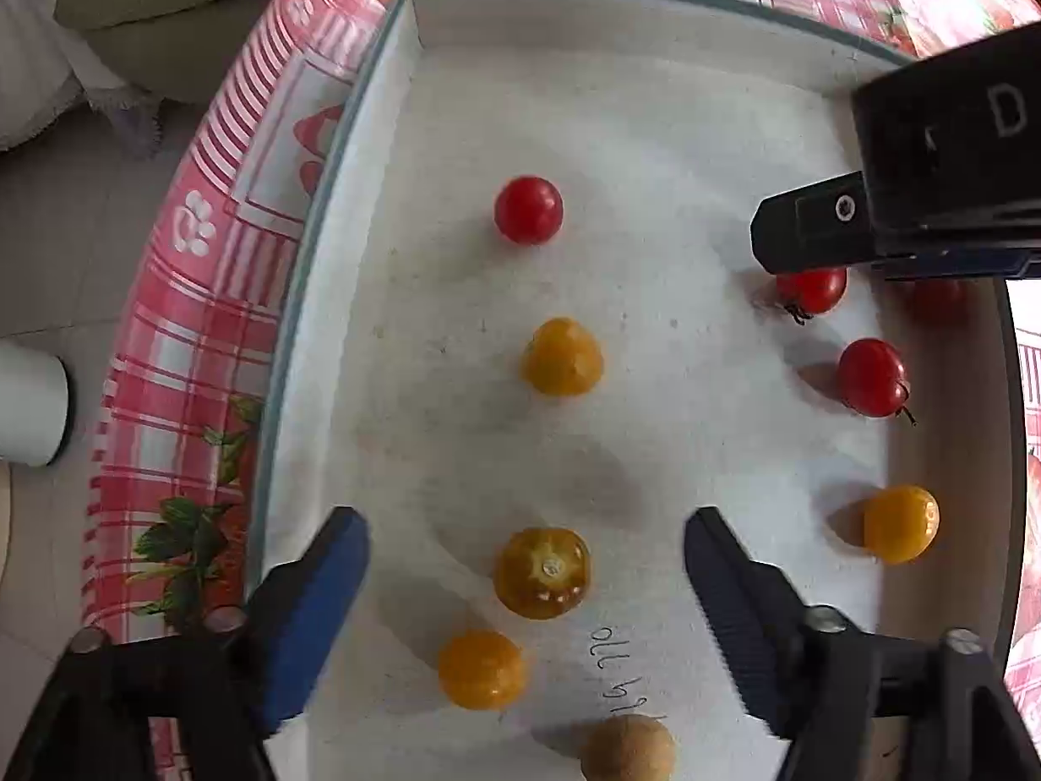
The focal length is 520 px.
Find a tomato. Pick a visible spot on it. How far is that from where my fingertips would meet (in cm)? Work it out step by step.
Where the fingertips would meet: pixel (523, 511), depth ≈ 13.1 cm
Tomato: pixel (542, 573), depth ≈ 11.6 cm
Ahead = object depth − fingertip depth = 11.6 − 13.1 = -1.5 cm
Right of the fingertips ≈ 0.4 cm
Down from the fingertips ≈ 1.2 cm
Distance = √(ahead² + right² + down²) = √((-1.5)² + 0.4² + 1.2²) = 2.0 cm
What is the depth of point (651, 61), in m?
0.172
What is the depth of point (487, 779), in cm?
11.8
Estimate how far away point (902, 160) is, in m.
0.046
